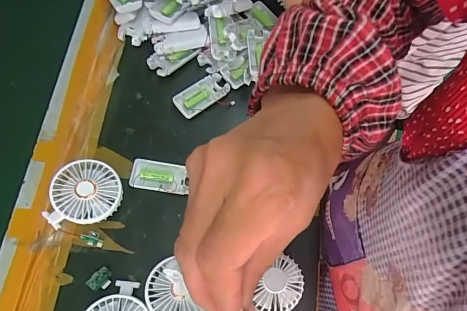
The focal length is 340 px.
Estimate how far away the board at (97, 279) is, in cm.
45.7
